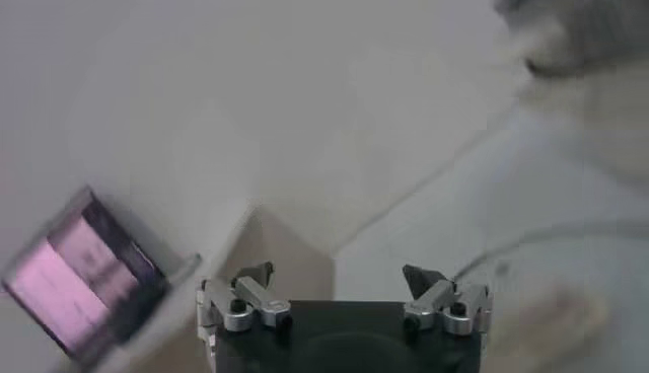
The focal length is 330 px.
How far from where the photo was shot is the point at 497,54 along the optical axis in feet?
0.986

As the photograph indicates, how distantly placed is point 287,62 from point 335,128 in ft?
0.501

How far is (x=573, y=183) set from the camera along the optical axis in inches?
15.29

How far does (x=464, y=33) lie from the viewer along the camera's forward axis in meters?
0.594

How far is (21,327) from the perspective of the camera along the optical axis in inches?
31.95

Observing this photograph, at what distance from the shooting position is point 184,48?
2.070ft

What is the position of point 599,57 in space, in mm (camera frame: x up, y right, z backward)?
(101, 212, -255)

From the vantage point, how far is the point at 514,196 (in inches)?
17.72

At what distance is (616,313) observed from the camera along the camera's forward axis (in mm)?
267

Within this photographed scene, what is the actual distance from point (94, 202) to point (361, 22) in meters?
0.643

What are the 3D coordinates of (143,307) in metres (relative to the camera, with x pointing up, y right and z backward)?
(-0.172, -0.263, -0.476)

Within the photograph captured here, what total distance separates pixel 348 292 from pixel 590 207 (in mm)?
373

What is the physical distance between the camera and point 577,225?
0.346m

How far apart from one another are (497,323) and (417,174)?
0.377 metres

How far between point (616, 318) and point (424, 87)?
0.468 meters

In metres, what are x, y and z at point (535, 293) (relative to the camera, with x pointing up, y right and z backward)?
(-0.104, 0.208, -0.327)

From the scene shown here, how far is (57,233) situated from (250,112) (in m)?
0.499

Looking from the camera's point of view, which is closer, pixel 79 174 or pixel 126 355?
pixel 126 355

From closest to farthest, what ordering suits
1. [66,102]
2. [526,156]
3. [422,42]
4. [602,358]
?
[602,358] < [526,156] < [422,42] < [66,102]

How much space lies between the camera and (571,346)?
242mm

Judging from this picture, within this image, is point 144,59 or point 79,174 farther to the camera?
point 79,174

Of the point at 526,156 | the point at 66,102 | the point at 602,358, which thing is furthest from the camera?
the point at 66,102
